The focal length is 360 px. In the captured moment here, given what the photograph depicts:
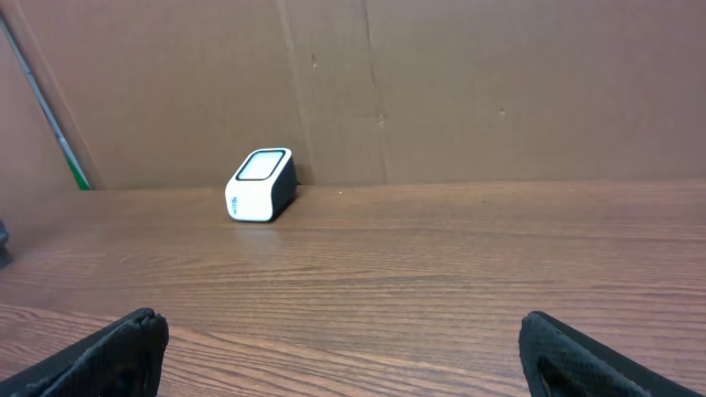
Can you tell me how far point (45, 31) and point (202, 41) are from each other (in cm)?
41.5

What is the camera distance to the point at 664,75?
0.469 m

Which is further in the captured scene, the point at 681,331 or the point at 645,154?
the point at 645,154

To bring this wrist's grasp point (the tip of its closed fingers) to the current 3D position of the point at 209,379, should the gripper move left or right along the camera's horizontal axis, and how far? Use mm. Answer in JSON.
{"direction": "left", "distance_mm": 126}

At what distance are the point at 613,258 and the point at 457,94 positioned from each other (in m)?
0.310

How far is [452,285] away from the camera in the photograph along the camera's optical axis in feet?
1.269

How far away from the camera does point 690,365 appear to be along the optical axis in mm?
266

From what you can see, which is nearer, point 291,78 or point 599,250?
point 599,250

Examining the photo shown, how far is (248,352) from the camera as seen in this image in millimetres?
343

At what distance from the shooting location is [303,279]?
435 millimetres

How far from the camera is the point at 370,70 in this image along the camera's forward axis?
0.583m

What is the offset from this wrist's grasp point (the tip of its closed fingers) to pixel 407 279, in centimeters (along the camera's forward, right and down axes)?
(31.1, 6.6, 5.9)

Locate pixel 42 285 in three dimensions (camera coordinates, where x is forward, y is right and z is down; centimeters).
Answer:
(51.8, -45.0, 12.9)

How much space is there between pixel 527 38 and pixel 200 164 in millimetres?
672

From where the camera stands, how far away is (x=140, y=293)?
0.459 m

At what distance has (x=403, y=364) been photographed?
1.000 ft

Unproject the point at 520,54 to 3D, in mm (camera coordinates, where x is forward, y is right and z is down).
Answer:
(508, 243, -204)

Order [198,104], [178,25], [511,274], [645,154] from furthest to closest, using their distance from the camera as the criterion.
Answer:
[198,104]
[178,25]
[645,154]
[511,274]

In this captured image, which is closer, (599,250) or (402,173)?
(599,250)

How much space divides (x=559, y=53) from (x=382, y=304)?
422mm

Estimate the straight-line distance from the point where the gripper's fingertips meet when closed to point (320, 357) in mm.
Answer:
256

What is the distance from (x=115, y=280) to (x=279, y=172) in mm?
282

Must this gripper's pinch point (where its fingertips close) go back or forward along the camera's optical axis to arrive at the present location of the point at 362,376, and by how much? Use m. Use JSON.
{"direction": "forward", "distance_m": 0.206}

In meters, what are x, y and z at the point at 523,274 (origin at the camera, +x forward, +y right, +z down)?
(0.384, 0.187, 0.083)

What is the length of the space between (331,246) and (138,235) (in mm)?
369

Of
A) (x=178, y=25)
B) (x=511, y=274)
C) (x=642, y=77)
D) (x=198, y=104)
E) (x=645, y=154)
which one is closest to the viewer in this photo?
(x=511, y=274)

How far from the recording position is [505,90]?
53.5 centimetres
